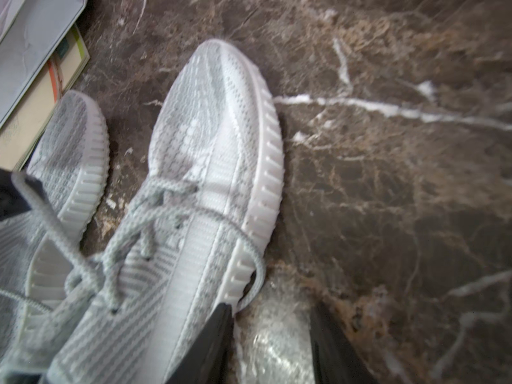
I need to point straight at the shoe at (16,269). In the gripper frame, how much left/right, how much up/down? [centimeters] You'd move 20.8 centimeters left and 4.5 centimeters down.
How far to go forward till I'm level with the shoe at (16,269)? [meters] Looks like 0.068 meters.
